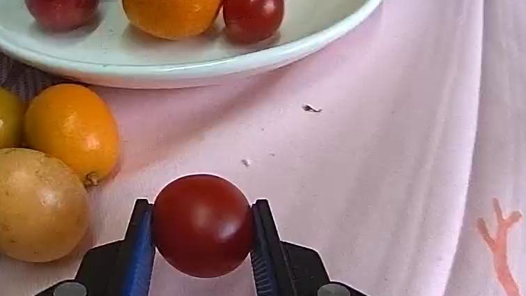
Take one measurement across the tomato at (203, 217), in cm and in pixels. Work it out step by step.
Physical size ≈ 2.9 cm
Edge pixels: (203, 174), (203, 278)
Size in pixels = 278 - 174 = 104 px
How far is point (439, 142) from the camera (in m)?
0.165
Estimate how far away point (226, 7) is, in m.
0.192
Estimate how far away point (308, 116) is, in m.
0.181
